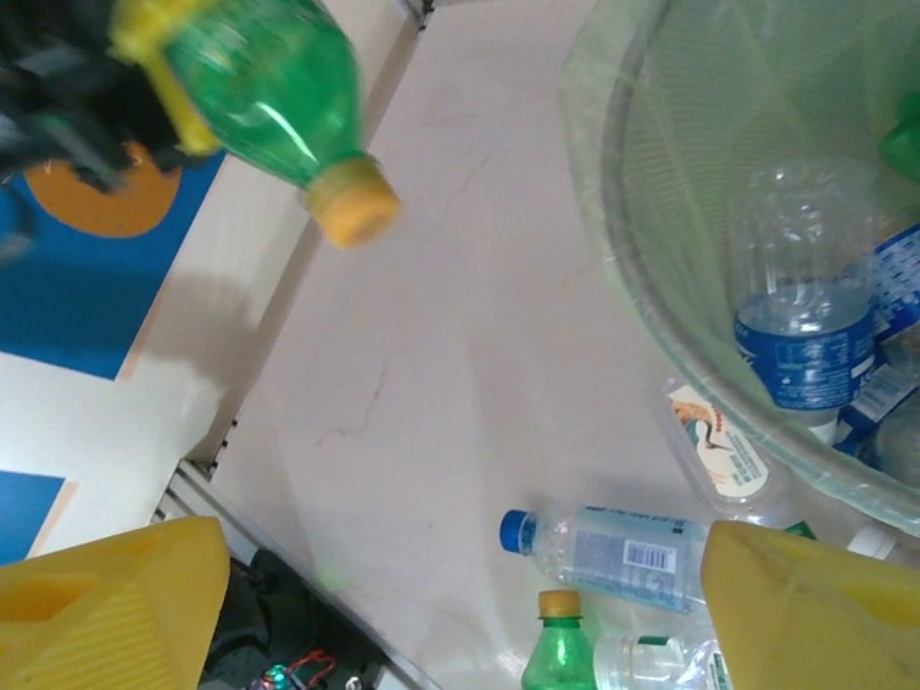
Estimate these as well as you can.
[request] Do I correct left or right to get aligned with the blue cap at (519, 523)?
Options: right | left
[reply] right
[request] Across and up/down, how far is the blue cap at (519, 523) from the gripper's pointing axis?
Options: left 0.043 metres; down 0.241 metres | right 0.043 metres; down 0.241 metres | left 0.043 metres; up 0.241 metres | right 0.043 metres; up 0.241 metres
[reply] right 0.043 metres; down 0.241 metres
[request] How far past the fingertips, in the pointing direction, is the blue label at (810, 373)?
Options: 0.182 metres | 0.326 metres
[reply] 0.182 metres
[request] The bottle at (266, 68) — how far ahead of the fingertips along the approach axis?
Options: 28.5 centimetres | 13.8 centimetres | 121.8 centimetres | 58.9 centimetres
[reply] 13.8 centimetres
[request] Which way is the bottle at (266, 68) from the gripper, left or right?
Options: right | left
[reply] left
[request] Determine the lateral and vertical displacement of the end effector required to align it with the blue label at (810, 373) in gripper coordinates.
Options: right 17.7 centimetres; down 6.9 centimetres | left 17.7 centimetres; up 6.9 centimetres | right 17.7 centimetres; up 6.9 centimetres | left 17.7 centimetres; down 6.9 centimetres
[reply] right 17.7 centimetres; down 6.9 centimetres
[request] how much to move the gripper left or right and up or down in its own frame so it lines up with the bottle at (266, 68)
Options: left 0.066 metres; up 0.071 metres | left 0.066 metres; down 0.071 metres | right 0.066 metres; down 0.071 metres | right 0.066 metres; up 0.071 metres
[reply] left 0.066 metres; up 0.071 metres
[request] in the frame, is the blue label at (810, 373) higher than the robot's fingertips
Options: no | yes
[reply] yes
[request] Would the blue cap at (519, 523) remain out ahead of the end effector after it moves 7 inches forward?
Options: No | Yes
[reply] Yes
